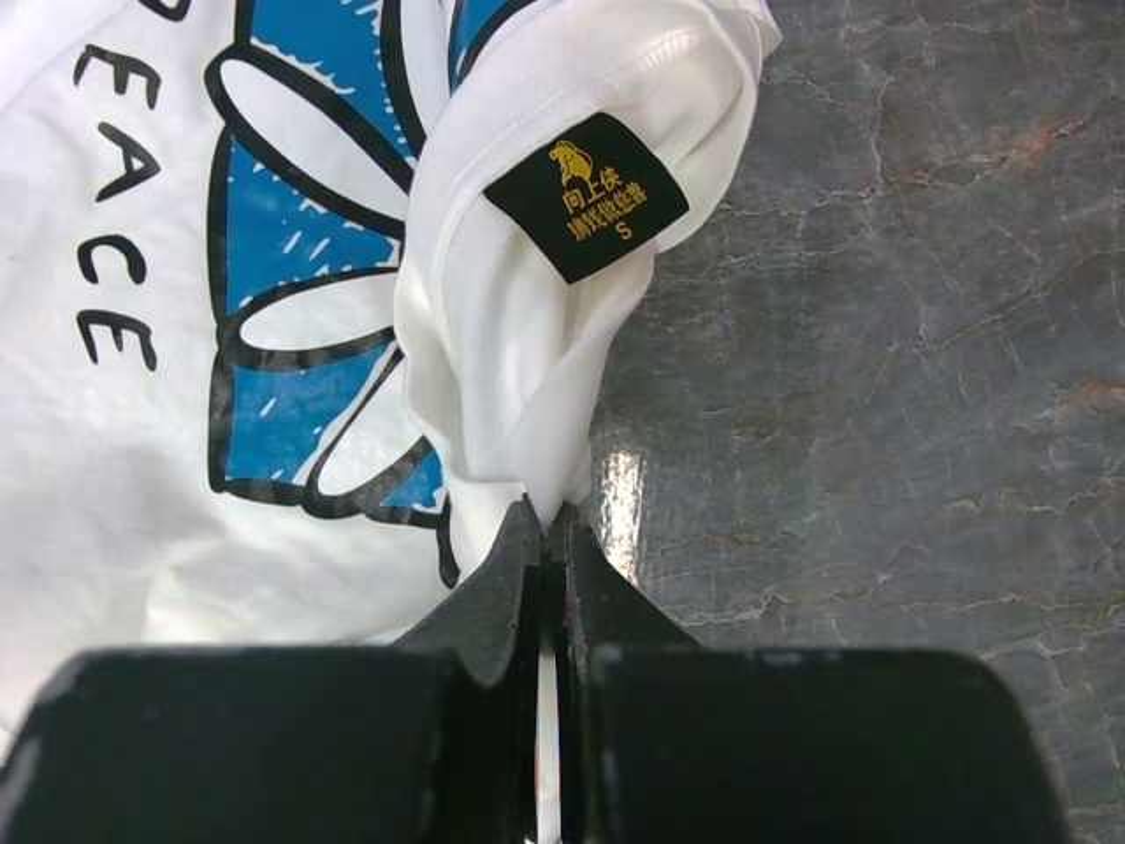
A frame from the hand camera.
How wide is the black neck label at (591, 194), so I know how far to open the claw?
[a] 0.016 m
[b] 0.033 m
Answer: [b]
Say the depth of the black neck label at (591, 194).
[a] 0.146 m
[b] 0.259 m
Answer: [a]
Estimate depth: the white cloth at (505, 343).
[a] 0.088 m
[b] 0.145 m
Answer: [b]
